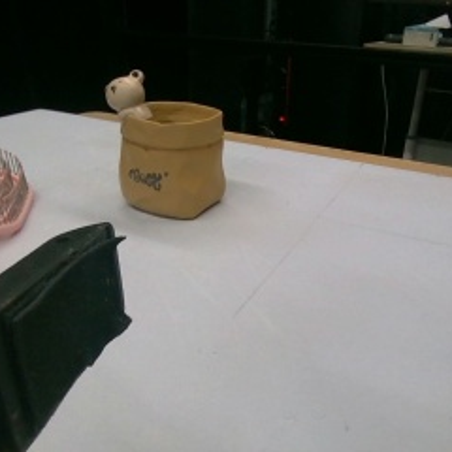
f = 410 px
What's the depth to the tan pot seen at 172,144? 29.5 centimetres
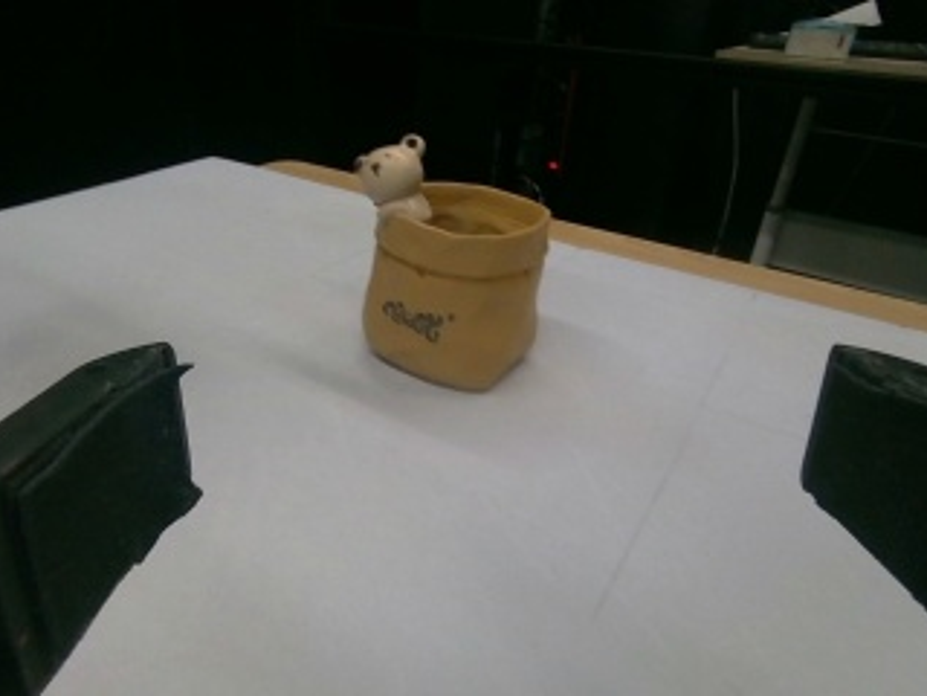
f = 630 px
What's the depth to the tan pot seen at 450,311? 27.3 centimetres
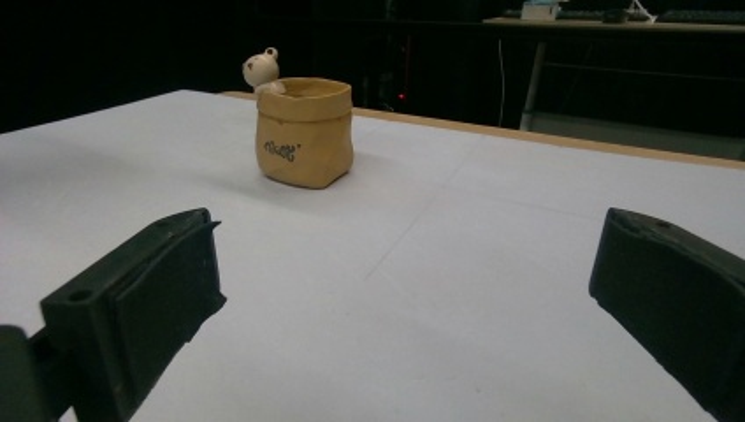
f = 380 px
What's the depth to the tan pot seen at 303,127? 29.5 centimetres
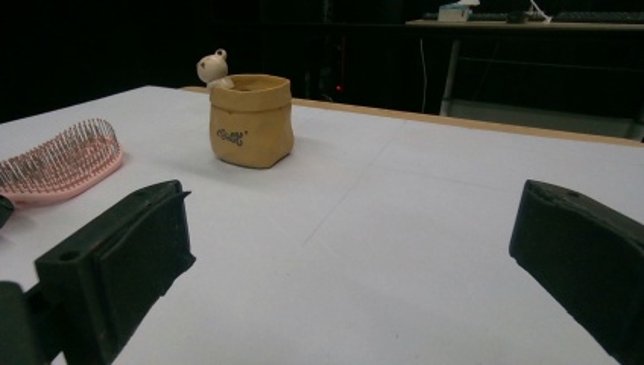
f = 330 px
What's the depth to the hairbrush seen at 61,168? 30.2 centimetres
